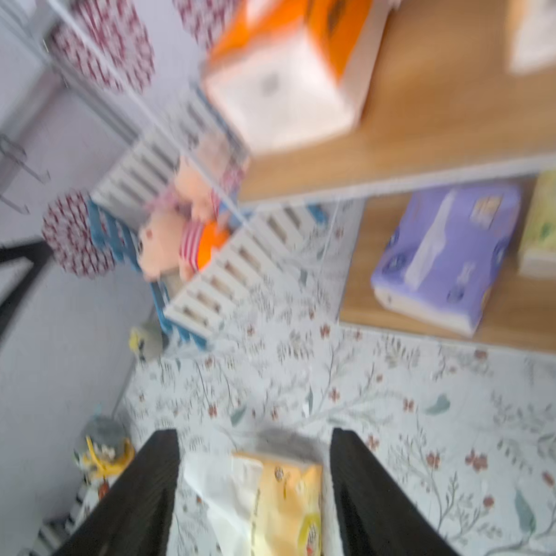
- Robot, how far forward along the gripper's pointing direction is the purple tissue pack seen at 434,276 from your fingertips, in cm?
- The forward offset of the purple tissue pack seen at 434,276 from the gripper's fingertips along the approach axis is 22.5 centimeters.
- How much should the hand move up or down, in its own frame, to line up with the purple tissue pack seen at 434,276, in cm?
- The up/down move of the end effector in its own frame that lines it up with the purple tissue pack seen at 434,276 is 5.9 centimeters down.
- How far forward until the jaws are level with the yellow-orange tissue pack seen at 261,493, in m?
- Depth-wise, along the approach, the yellow-orange tissue pack seen at 261,493 lies in front of the fingers by 0.129 meters.
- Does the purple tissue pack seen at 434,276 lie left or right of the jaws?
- For alignment with the purple tissue pack seen at 434,276, the direction of travel is right.
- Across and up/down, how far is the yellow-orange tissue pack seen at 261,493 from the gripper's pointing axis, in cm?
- To line the gripper up with the yellow-orange tissue pack seen at 261,493 in its own frame, it should move 0.7 centimeters right and 24.4 centimeters down.
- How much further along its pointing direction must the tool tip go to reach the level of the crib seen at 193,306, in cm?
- Depth-wise, along the approach, the crib seen at 193,306 lies in front of the fingers by 36.7 centimeters.
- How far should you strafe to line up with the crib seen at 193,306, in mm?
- The lateral move that lines the hand up with the crib seen at 193,306 is 101 millimeters left.
